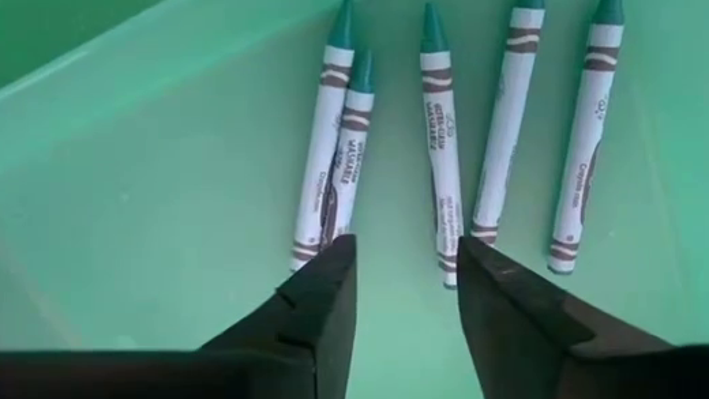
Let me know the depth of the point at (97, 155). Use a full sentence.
The z-distance from the camera to the point at (97, 155) is 158 mm.
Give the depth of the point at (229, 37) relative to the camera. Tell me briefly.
The depth at the point at (229, 37) is 135 mm.
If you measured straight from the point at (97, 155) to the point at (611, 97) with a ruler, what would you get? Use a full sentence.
In the real scene, the point at (97, 155) and the point at (611, 97) are separated by 170 mm, point to point.
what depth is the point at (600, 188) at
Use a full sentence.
From where the picture was taken, the point at (600, 188) is about 137 mm away.
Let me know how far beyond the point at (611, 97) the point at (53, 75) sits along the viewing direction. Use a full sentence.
The point at (53, 75) is more remote from the camera than the point at (611, 97) by 23 mm.
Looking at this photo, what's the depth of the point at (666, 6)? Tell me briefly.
The depth of the point at (666, 6) is 115 mm.
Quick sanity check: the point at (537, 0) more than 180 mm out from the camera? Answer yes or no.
no
